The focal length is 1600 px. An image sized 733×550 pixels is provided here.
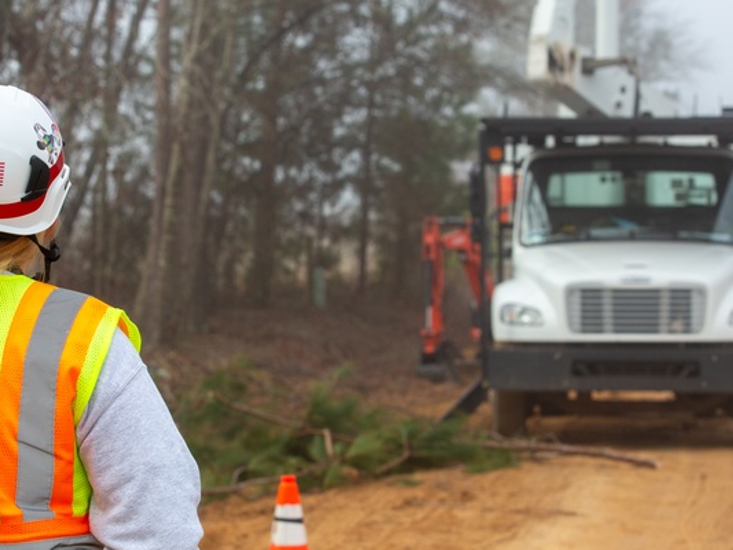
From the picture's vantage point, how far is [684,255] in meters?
14.7

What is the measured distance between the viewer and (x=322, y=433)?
1292 cm

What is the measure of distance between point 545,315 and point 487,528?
13.1 ft

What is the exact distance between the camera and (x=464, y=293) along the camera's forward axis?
37.4 metres

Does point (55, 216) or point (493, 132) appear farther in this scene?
point (493, 132)

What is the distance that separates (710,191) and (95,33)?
9.04 m

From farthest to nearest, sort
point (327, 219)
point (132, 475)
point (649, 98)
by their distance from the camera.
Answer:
1. point (327, 219)
2. point (649, 98)
3. point (132, 475)

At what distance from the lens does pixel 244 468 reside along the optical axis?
12496 millimetres

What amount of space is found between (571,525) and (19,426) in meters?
8.43

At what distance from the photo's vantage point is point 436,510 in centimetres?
1147

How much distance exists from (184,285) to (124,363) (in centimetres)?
2218

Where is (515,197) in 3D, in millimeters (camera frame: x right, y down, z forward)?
(1426, -747, 15439)

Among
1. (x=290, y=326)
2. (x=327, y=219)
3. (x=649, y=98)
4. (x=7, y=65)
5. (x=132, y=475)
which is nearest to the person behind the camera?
(x=132, y=475)

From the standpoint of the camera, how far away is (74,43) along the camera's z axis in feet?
53.6

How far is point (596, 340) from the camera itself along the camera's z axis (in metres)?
14.3

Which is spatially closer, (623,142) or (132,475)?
(132,475)

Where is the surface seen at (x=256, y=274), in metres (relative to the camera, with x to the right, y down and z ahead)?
(-2.15, -0.01, 31.24)

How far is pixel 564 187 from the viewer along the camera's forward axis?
15349 millimetres

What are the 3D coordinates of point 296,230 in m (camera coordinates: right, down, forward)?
(-1.43, -0.91, 32.69)

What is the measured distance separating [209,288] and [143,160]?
531 cm

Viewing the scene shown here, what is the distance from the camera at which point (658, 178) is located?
1523 cm

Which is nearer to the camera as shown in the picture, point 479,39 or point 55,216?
point 55,216

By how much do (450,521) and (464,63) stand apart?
794 inches
